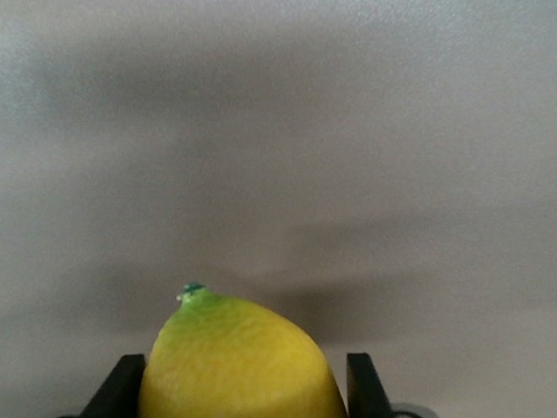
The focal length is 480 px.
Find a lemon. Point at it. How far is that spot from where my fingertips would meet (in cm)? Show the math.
Where the fingertips would meet: pixel (246, 370), depth ~ 16.4 cm
Lemon: pixel (243, 413), depth ~ 11.8 cm
Forward = object depth - fingertip depth = 11.8 - 16.4 = -4.6 cm
Right of the fingertips ~ 0.2 cm
Down from the fingertips ~ -0.6 cm
Straight-line distance = sqrt(forward**2 + right**2 + down**2) = sqrt((-4.6)**2 + 0.2**2 + (-0.6)**2) = 4.6 cm
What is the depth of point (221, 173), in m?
0.17
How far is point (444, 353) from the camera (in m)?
0.19
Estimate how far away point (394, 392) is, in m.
0.20
